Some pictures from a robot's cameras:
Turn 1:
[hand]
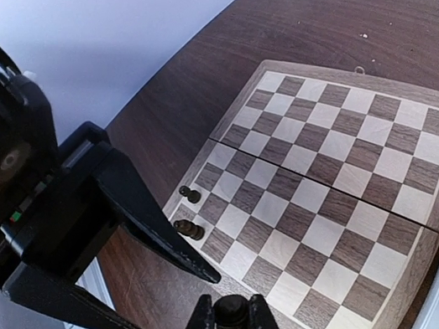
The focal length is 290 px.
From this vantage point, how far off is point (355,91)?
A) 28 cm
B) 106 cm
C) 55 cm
A
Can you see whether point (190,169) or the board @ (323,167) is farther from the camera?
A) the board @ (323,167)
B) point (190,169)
B
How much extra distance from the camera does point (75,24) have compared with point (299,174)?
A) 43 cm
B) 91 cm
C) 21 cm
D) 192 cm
C
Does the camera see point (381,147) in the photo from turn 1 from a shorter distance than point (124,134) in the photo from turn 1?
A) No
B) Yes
B
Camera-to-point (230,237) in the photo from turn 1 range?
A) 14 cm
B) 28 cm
B
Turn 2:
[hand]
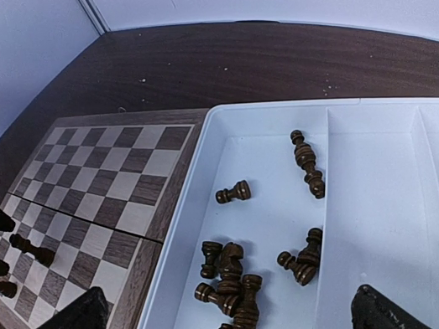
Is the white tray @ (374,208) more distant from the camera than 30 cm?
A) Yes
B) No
B
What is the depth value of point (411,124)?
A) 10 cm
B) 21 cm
B
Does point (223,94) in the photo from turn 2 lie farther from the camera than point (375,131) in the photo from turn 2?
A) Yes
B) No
A
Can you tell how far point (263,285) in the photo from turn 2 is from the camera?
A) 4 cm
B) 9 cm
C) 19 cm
C
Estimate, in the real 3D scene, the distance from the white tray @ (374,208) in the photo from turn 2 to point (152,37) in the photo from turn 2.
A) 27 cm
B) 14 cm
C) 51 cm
C
